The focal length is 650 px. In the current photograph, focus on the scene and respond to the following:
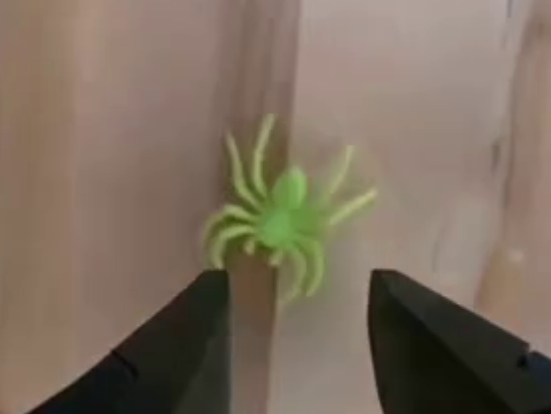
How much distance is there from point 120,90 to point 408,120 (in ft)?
0.18

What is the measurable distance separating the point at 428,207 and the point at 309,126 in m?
0.03

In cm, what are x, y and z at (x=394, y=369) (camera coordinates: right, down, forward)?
(1.7, 2.3, 9.2)

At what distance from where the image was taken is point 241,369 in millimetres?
126

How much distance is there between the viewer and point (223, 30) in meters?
0.12

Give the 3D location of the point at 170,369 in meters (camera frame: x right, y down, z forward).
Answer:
(-0.011, 0.017, 0.070)

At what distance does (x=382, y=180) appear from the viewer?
4.62 inches

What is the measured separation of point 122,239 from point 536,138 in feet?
0.26

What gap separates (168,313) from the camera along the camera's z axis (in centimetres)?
8.5

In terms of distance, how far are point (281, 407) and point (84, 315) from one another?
4.3 cm

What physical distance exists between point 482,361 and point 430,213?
0.152 feet

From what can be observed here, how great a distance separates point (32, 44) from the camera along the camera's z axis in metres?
0.12

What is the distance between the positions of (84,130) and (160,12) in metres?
0.03

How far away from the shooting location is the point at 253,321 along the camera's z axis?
12.5 centimetres

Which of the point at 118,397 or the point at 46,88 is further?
the point at 46,88

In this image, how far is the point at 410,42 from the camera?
11.4 cm

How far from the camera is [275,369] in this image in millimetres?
125

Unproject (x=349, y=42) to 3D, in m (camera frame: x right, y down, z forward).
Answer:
(0.013, -0.029, 0.115)

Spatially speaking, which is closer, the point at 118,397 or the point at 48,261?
the point at 118,397

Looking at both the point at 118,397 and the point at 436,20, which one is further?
the point at 436,20

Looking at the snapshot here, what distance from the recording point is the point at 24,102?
127 millimetres
